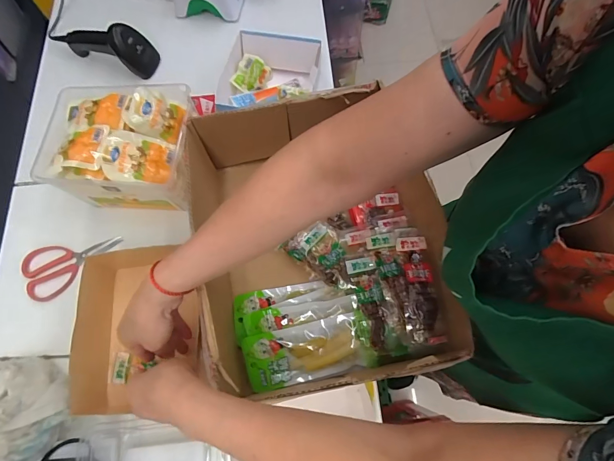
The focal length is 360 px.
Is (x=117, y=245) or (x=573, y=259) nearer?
(x=573, y=259)

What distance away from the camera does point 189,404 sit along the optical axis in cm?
31.1

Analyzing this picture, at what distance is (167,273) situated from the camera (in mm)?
348

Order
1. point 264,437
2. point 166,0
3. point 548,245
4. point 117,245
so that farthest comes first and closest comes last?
point 166,0 → point 117,245 → point 264,437 → point 548,245

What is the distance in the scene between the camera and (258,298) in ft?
1.71

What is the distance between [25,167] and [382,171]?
2.274 feet

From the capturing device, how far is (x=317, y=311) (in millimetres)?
491

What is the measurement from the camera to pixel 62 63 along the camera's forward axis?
0.72 m

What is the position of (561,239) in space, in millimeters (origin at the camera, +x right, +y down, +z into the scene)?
(159, 6, 222)

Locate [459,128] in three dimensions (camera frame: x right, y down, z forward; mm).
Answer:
(108, -73, 253)

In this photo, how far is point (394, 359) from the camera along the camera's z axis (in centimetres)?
45.4

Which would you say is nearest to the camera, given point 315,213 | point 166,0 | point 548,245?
point 548,245

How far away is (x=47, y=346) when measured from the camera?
0.52 metres

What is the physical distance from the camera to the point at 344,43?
1199mm

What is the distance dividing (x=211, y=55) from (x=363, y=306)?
2.070 ft

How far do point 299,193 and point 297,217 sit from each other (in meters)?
0.03

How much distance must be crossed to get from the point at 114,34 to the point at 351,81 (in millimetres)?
913

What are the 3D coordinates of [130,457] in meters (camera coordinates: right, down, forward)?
(-0.222, 0.286, 0.450)

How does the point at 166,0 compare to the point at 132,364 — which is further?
the point at 166,0

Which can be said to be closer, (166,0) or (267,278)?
(267,278)

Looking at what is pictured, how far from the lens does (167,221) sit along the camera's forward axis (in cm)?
58.6

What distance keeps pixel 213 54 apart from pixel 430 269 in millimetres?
641

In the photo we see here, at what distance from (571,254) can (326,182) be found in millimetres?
179
